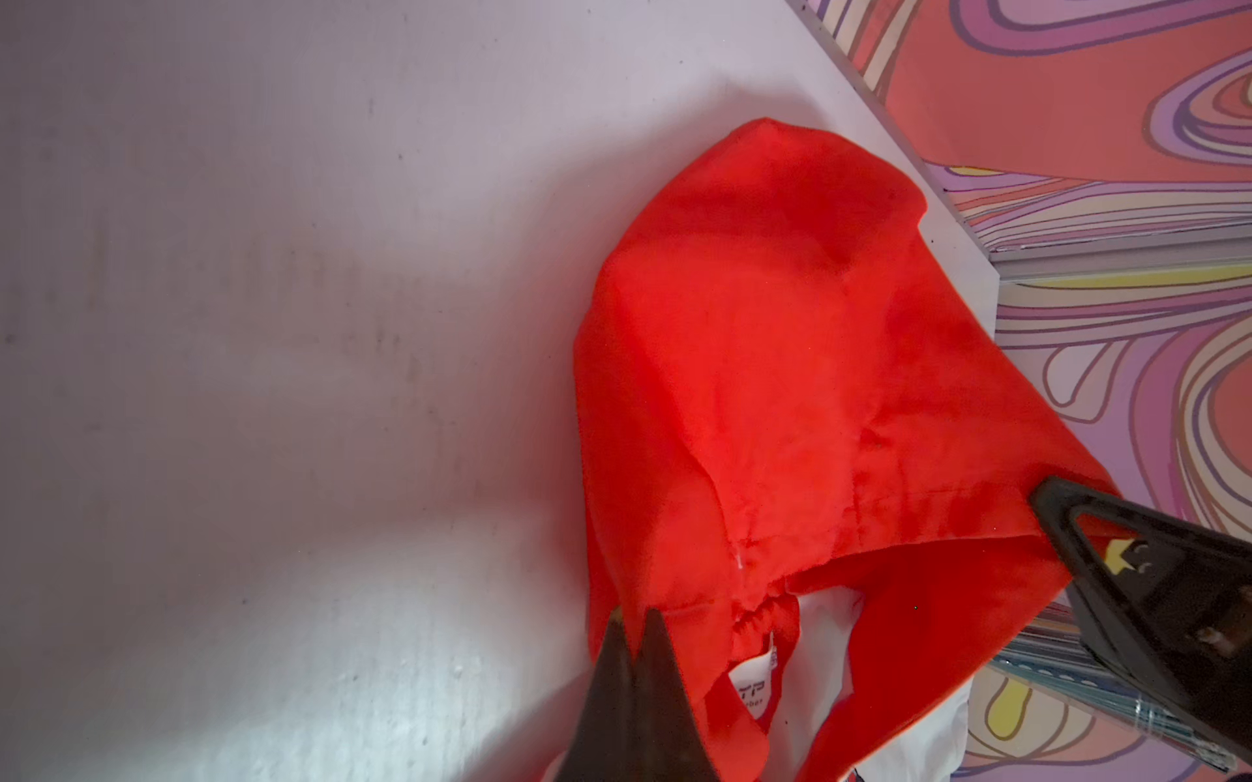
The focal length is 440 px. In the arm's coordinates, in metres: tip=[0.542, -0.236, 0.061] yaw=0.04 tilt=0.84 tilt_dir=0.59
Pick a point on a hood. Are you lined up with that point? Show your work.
Hood: pixel (779, 373)
Going straight down, the gripper lands at: (532, 569)
Gap right in the picture ~ 0.092 m
Gap up in the picture ~ 0.049 m
Picture right, in the arm's axes = (cos(yaw), sin(yaw)) = (cos(0.04), sin(0.04)) = (0.999, 0.040)
Picture up, in the arm's axes = (-sin(yaw), cos(yaw)) = (-0.040, 0.999)
Move = gap right * picture right + gap up * picture up = 0.092 * (0.999, 0.040) + 0.049 * (-0.040, 0.999) = (0.090, 0.053) m
New position = tip + move = (0.542, -0.236) + (0.090, 0.053) = (0.632, -0.183) m
Length of the move = sqrt(0.090**2 + 0.053**2) = 0.104 m
Lined up (within 0.02 m)? 0.104 >= 0.02, so no
